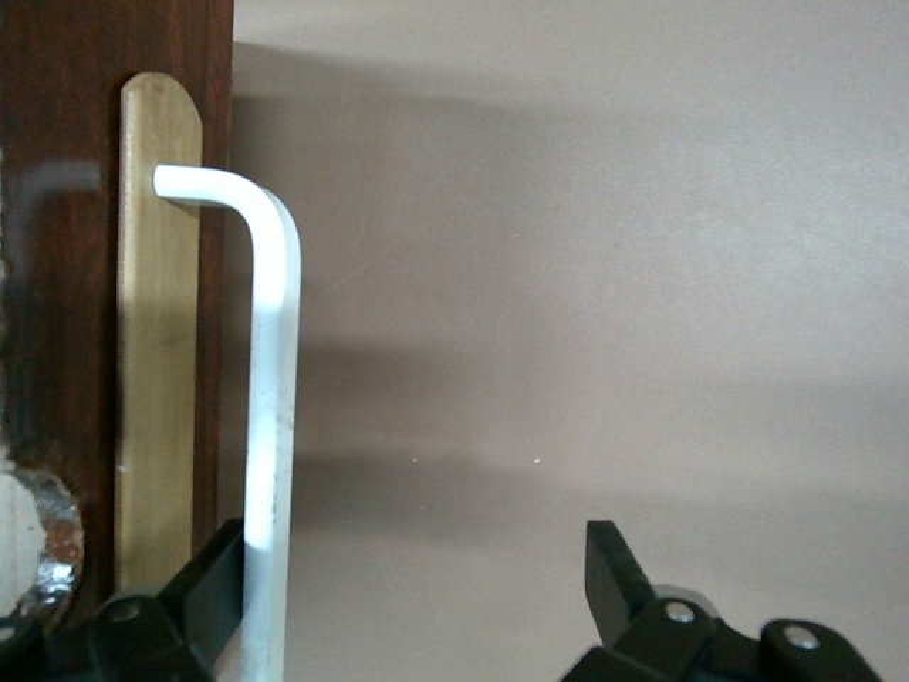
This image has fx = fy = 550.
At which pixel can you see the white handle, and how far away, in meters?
273,428, 0.13 metres
